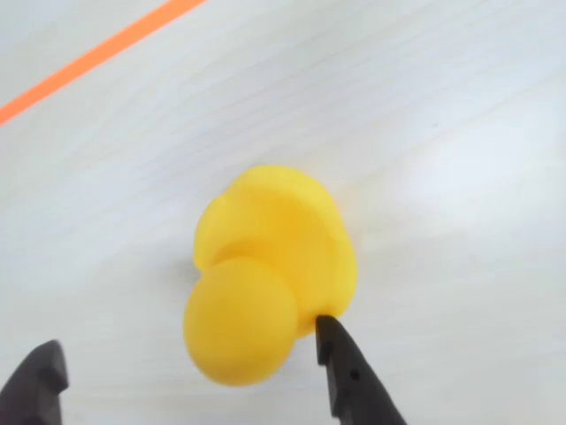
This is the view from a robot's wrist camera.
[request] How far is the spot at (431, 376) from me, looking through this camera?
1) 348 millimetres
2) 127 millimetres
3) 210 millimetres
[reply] 2
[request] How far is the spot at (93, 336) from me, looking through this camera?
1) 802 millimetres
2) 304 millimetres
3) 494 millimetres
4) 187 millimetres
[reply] 4
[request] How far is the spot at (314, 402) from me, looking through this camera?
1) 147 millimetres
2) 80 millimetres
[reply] 1
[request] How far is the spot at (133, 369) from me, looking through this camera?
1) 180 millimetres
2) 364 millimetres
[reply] 1
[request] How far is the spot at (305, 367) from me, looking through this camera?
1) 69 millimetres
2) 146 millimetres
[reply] 2
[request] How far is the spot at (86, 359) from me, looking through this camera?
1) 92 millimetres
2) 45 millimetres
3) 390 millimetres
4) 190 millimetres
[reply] 4
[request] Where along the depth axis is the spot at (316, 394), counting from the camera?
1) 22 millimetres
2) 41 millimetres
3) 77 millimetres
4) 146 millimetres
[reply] 4
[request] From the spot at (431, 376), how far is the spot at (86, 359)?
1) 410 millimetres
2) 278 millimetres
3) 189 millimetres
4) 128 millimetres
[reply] 3
